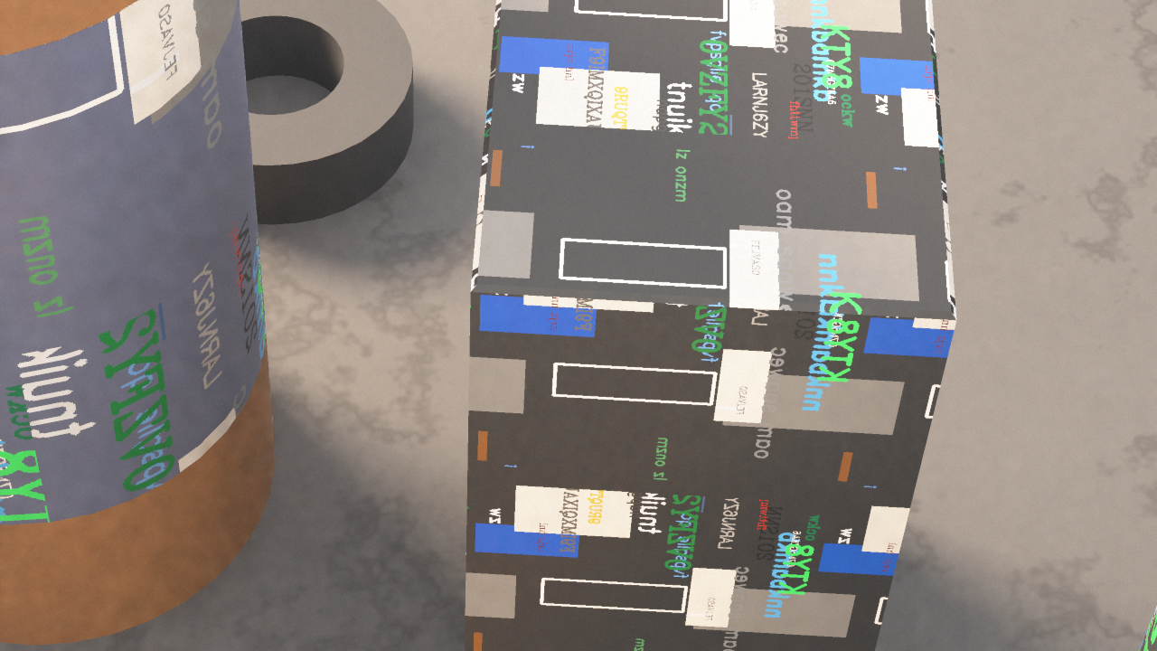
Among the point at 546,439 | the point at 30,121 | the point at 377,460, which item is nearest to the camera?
the point at 546,439

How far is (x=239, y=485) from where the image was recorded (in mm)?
484

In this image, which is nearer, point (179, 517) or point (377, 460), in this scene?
point (179, 517)

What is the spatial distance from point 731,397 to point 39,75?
115 mm

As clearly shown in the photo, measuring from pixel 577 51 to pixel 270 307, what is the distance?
7.69 inches

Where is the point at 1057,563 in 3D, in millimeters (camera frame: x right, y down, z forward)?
(97, 48, 505)

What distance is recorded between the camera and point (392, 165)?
0.563 meters

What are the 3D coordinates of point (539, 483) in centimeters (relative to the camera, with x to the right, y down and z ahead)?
(-0.6, 2.3, 36.1)

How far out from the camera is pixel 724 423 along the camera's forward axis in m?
0.349

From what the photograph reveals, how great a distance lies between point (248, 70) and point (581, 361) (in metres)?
0.262

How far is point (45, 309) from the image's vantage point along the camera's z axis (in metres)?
0.409

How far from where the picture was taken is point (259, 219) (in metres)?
0.553

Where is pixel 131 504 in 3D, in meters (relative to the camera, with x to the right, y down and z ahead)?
(-0.082, 0.033, 0.457)

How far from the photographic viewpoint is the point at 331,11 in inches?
22.53

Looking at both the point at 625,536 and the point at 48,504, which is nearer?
the point at 625,536

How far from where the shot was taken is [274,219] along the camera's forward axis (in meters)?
0.553

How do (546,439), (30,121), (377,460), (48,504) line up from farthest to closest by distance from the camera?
(377,460) > (48,504) > (30,121) > (546,439)

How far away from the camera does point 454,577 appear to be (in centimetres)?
49.6

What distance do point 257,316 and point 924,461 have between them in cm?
14.6

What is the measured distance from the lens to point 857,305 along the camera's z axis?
1.083ft

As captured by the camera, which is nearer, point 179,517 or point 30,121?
point 30,121

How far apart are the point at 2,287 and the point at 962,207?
0.806 ft
